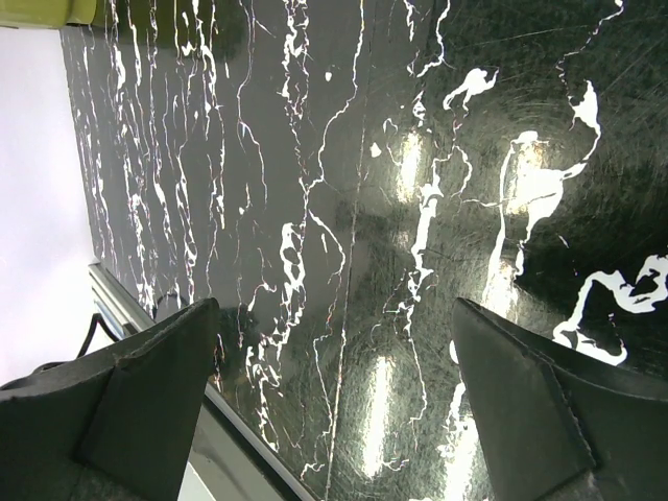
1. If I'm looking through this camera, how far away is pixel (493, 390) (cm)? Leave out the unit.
11.1
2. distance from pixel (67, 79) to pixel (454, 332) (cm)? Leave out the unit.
66.9
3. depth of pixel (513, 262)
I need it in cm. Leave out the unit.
15.6
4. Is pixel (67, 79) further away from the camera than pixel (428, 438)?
yep
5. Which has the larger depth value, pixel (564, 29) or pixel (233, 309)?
pixel (233, 309)
